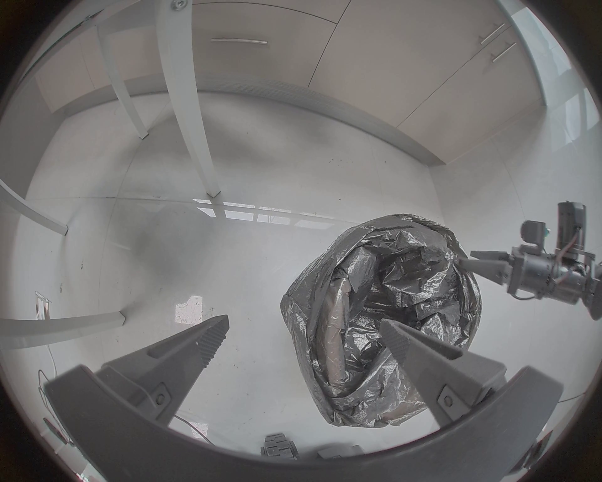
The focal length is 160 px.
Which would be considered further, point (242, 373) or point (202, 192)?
point (202, 192)

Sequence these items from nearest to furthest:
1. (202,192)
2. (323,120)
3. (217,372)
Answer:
(217,372) < (202,192) < (323,120)

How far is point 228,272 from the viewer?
0.327 metres

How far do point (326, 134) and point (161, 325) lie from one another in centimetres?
73.8

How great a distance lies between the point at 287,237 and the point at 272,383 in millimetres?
348

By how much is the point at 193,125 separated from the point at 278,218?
265 millimetres

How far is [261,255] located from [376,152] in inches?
24.49

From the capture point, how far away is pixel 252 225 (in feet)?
1.204

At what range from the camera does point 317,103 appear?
494 millimetres

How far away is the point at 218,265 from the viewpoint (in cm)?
32.3

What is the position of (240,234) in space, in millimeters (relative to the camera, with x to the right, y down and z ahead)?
(-137, -15, 354)

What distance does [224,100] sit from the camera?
42.2 cm

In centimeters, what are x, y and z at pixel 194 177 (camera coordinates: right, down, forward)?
(-26.7, -15.9, 34.5)

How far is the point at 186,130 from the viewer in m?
0.164

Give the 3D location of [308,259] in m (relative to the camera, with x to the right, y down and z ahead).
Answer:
(0.016, 0.046, 0.392)

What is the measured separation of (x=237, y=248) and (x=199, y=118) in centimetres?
25.7

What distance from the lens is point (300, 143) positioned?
18.61 inches

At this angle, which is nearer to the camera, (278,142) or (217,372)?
(217,372)

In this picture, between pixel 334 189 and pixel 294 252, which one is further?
pixel 334 189

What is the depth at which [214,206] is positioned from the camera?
348 millimetres

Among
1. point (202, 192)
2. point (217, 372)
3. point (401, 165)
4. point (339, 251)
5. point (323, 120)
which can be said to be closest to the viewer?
point (339, 251)

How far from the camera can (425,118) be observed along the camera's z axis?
1.416 ft

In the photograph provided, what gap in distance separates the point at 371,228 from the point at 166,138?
57.2cm
